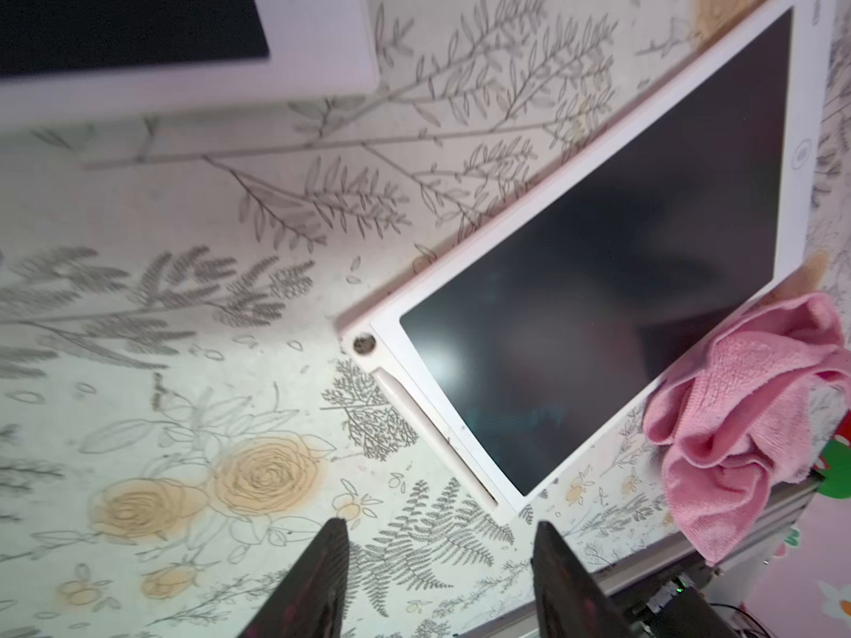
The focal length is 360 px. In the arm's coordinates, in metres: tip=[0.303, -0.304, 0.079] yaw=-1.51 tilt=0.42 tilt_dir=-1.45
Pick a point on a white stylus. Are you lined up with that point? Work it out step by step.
White stylus: pixel (391, 386)
Where the gripper would land: (386, 396)
Error right in the picture ≈ 0.002 m
Error up in the picture ≈ 0.004 m
Picture right, in the arm's axes = (cos(yaw), sin(yaw)) = (cos(-1.51), sin(-1.51)) = (0.061, -0.998)
Picture up, in the arm's axes = (-sin(yaw), cos(yaw)) = (0.998, 0.061)
Move = error right · picture right + error up · picture up = 0.002 · (0.061, -0.998) + 0.004 · (0.998, 0.061) = (0.004, -0.002) m
New position = tip + move = (0.303, -0.304) + (0.004, -0.002) = (0.307, -0.306) m
Distance to move = √(0.004² + (-0.002)²) = 0.004 m
Lined up (within 0.02 m)? 0.004 < 0.02, so yes
